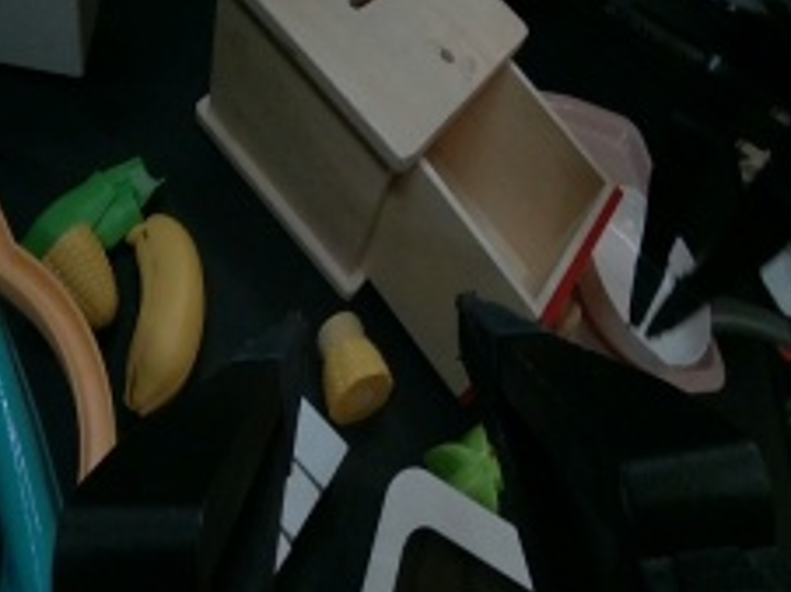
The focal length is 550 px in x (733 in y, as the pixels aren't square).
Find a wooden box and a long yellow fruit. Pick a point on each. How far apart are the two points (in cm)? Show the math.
Wooden box: pixel (365, 82), depth ≈ 27.9 cm
Long yellow fruit: pixel (166, 338), depth ≈ 27.4 cm
Gap across the image ≈ 13.9 cm
Depth gap = 27.9 - 27.4 = 0.5 cm
Distance = sqrt(gap across the image^2 + depth gap^2) = sqrt(13.9^2 + 0.5^2) = 13.9 cm
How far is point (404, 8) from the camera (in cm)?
31.2
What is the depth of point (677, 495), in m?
0.071
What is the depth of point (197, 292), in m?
0.291
